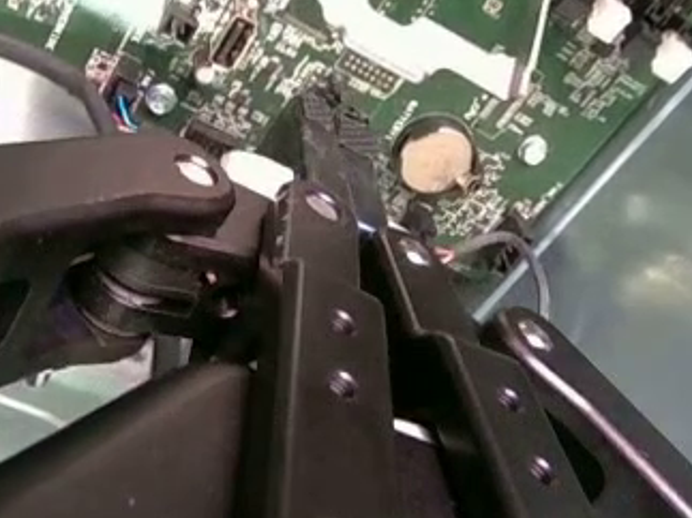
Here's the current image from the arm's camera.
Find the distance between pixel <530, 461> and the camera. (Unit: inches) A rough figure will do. 4in
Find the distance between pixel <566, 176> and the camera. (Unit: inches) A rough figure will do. 10in
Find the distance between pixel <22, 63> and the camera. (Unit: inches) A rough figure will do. 8in
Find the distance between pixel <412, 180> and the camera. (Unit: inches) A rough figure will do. 9in
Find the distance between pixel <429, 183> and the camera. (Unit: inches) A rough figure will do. 9in
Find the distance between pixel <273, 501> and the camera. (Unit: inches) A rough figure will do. 3in
